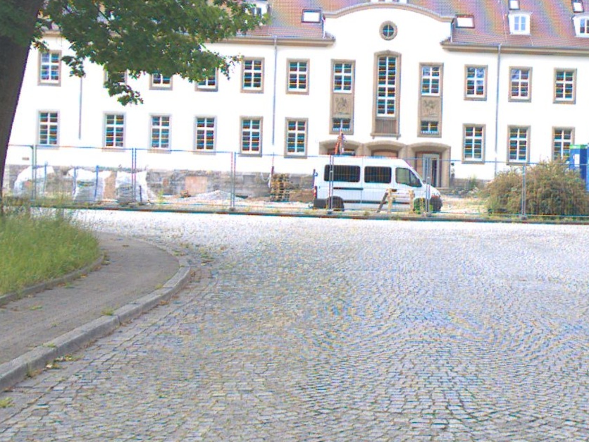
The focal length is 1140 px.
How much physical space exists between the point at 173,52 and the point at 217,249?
178 inches

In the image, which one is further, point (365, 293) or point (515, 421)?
point (365, 293)

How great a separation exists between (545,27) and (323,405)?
70745mm

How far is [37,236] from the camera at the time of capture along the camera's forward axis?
53.6 ft

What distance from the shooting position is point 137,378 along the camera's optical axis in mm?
8765

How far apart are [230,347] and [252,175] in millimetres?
65571

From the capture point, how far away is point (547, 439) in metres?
6.62

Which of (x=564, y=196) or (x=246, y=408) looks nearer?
(x=246, y=408)

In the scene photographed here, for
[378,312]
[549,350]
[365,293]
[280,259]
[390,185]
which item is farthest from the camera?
[390,185]

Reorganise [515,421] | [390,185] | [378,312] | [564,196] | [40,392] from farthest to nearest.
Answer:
[390,185]
[564,196]
[378,312]
[40,392]
[515,421]

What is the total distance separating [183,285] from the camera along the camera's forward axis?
1601cm

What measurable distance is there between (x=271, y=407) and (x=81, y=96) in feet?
231

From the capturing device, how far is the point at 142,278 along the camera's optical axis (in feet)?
52.3

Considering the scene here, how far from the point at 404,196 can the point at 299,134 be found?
97.3 feet

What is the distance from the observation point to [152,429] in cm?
715

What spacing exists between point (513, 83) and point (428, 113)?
6.00 meters

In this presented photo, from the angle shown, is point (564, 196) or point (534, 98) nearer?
point (564, 196)

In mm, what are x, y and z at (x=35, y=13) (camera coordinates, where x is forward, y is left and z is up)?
(20749, 4568, 3521)

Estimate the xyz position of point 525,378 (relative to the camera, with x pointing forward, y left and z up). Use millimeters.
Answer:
(8507, -1738, -1135)

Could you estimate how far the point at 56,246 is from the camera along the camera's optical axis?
17.1m

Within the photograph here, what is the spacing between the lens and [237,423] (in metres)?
7.15

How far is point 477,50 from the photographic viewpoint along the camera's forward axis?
2917 inches

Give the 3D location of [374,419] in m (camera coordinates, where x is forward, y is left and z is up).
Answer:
(7.32, -0.51, -1.21)
